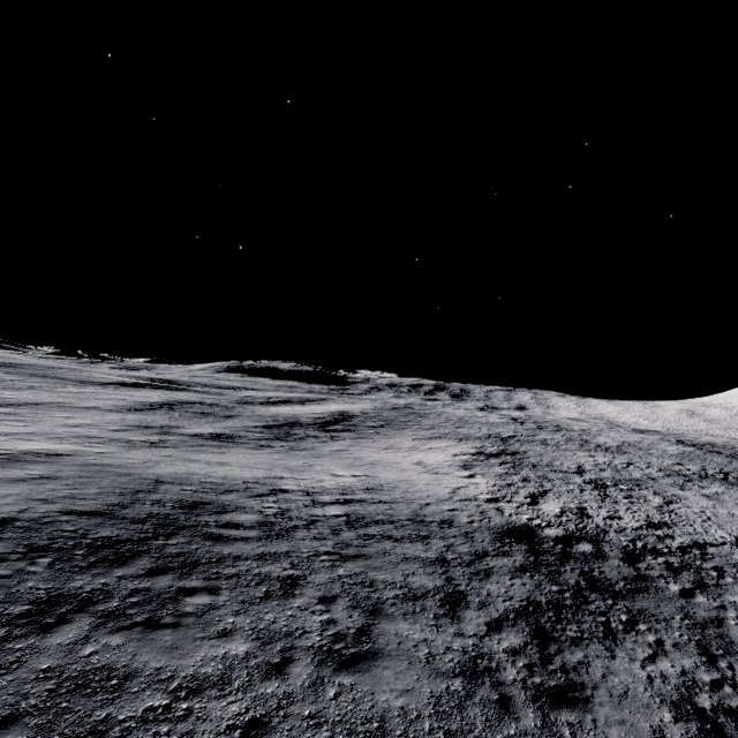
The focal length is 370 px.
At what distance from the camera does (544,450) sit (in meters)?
36.9

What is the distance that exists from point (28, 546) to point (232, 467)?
1032 cm

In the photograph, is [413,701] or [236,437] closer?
[413,701]

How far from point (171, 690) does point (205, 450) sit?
17.5 m

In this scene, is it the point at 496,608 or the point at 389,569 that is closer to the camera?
the point at 496,608

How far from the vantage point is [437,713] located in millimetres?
6285

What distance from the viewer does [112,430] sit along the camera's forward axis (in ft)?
76.6

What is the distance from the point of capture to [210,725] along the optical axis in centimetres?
535

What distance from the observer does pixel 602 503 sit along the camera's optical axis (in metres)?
21.0

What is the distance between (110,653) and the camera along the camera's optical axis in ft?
20.5

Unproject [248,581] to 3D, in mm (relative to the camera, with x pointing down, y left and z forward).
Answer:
(5261, 2980, 9125)

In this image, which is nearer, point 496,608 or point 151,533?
point 496,608

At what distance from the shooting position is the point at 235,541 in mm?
11039

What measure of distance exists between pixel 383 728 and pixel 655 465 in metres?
38.1

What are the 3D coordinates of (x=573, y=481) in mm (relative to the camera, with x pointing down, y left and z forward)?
(7884, -14353, 25875)

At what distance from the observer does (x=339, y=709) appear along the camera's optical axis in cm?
599

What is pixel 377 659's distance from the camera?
23.9ft

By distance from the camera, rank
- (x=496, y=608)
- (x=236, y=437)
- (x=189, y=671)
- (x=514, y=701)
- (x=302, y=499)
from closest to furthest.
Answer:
(x=189, y=671), (x=514, y=701), (x=496, y=608), (x=302, y=499), (x=236, y=437)

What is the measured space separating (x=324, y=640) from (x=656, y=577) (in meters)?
12.2

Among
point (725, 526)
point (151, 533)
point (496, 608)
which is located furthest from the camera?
point (725, 526)

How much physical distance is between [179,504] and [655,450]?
4692 cm

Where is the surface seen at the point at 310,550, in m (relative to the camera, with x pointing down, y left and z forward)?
(5.54, 1.78, 11.27)

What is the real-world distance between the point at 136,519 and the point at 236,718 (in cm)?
779
